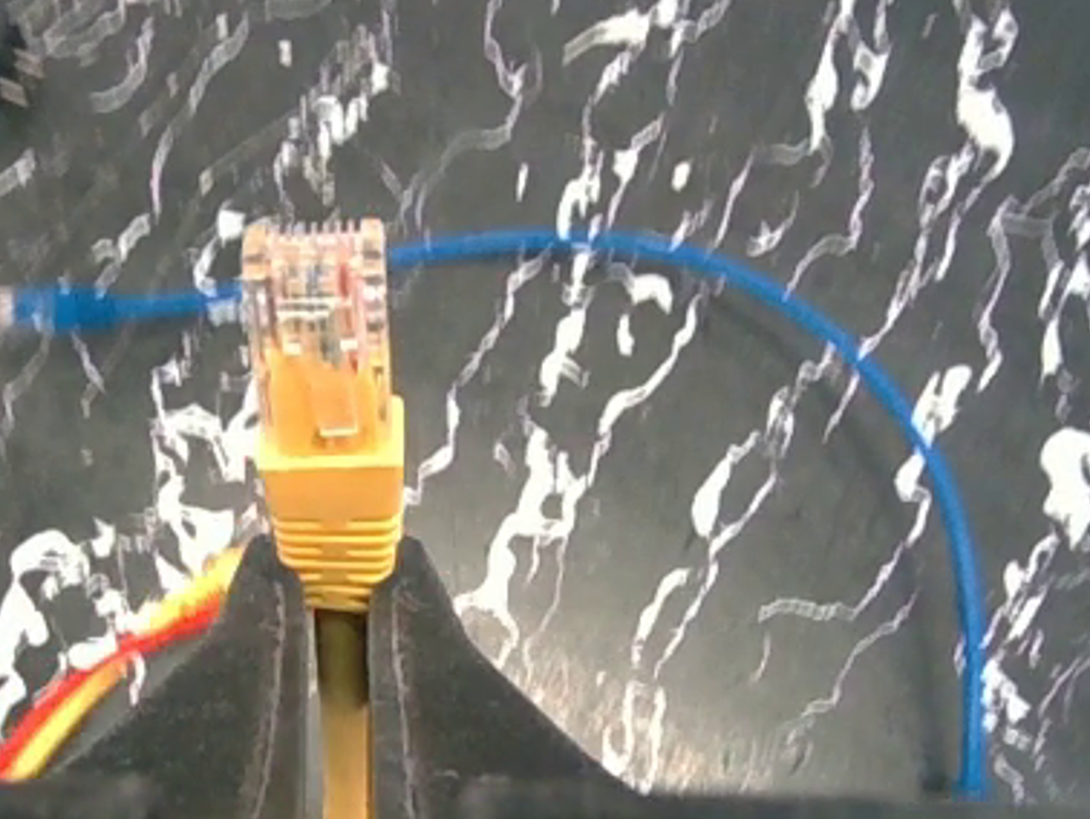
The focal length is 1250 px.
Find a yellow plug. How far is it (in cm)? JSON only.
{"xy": [318, 301], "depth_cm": 10.2}
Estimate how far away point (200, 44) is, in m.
0.474
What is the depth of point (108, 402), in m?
0.433
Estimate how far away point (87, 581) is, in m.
0.415
